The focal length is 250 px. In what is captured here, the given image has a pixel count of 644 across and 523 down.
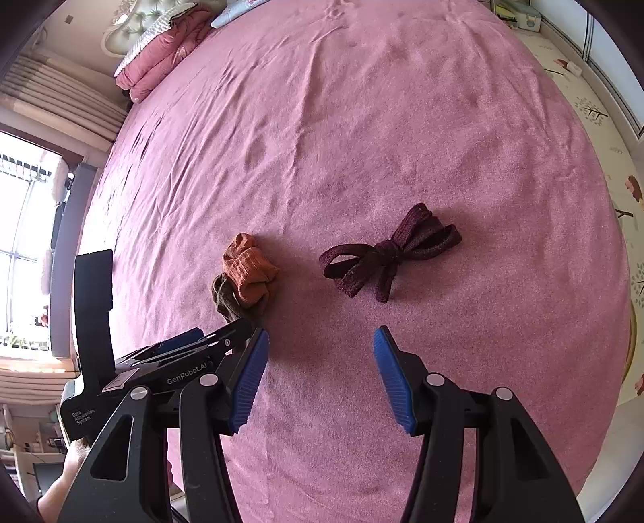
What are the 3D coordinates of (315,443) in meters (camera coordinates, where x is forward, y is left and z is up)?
(0.193, 0.005, -0.165)

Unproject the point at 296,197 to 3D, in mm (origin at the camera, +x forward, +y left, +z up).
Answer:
(252, 25, 77)

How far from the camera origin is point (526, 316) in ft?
0.462

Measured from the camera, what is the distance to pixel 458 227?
0.581ft

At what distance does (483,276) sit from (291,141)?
0.827ft

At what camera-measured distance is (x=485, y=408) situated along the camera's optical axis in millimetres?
62

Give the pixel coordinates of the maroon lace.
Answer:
(387,252)

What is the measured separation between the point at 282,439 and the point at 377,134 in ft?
1.077

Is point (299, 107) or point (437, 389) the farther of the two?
point (299, 107)

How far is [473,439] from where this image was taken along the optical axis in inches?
5.40

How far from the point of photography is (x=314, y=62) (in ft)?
0.938

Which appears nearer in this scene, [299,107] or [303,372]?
[303,372]

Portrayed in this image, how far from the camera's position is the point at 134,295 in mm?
402

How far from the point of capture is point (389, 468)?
0.158m

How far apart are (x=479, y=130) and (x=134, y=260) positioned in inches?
24.68

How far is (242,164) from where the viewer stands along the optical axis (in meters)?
0.307

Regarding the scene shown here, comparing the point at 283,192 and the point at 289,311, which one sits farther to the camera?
the point at 283,192

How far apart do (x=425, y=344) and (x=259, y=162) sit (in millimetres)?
279
